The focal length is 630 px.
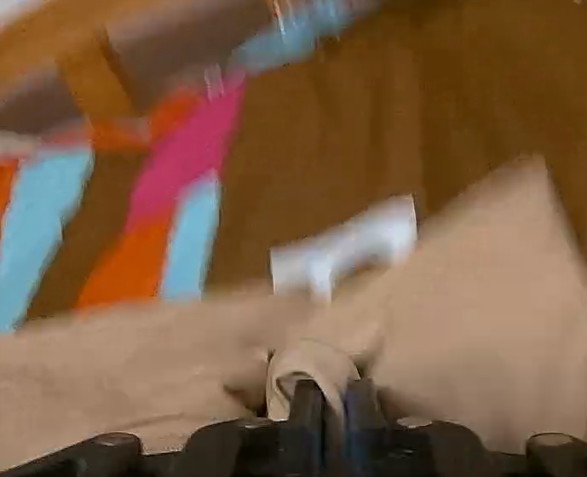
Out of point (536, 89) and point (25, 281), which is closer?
point (536, 89)

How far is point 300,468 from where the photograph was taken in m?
0.09

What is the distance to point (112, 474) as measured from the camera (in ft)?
0.26

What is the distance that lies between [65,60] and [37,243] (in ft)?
0.54

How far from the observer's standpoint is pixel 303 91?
14.12 inches

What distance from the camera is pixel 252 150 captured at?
34.6 cm

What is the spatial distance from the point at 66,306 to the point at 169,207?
8.1 cm

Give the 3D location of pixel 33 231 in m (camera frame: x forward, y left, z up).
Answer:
(0.443, 0.191, 0.006)

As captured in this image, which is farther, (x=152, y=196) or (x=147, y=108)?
(x=147, y=108)

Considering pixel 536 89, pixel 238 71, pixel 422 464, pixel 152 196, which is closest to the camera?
pixel 422 464

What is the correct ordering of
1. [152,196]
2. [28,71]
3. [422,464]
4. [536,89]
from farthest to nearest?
[28,71], [152,196], [536,89], [422,464]

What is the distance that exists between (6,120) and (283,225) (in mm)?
374

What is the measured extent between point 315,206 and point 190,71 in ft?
0.85

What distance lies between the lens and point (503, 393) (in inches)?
5.70

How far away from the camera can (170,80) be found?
0.51m

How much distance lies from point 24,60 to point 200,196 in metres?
0.28

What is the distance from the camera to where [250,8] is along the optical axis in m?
0.46

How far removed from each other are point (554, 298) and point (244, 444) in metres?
0.09

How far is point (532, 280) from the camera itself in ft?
0.52

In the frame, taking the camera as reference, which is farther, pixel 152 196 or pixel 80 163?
pixel 80 163

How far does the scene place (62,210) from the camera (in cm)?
44.4

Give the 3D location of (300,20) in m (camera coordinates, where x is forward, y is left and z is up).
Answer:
(0.414, -0.003, 0.147)

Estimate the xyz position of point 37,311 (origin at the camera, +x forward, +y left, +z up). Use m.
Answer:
(0.361, 0.154, -0.043)
